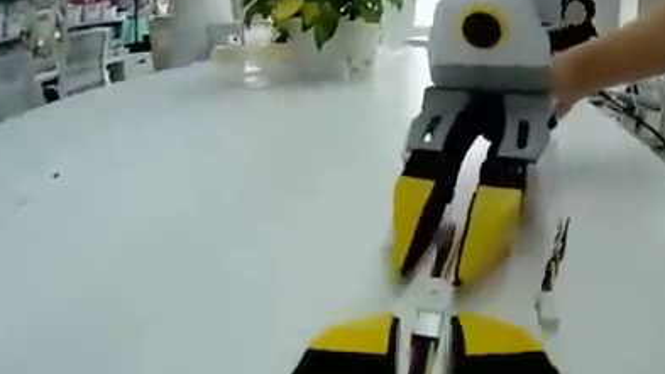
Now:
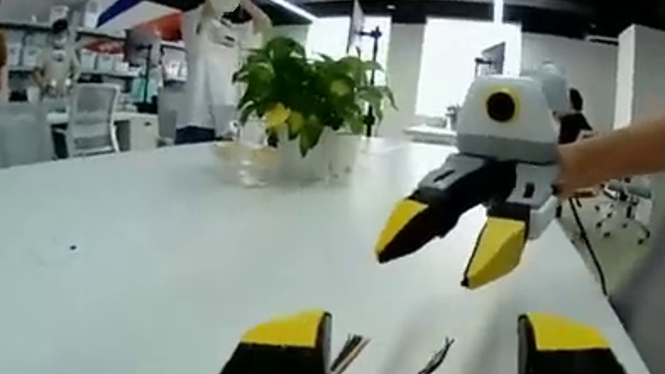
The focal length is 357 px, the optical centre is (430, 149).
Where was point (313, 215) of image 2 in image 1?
[340, 107]
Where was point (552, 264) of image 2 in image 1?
[618, 149]
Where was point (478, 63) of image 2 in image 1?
out of view
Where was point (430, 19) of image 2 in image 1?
out of view
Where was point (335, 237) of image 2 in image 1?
[373, 125]
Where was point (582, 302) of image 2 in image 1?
out of view
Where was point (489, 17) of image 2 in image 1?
out of view
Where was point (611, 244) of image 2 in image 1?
hidden
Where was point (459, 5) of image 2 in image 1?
out of view
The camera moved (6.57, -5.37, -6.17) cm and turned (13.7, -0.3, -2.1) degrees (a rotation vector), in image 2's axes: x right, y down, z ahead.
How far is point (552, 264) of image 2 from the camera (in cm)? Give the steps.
Match in image 1: (618, 149)
Lens distortion: too large to triangulate
Depth by eye ≈ 44.0 cm
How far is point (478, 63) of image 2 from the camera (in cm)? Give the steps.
Match in image 1: out of view, so can't triangulate
Depth by eye ≈ 316.2 cm
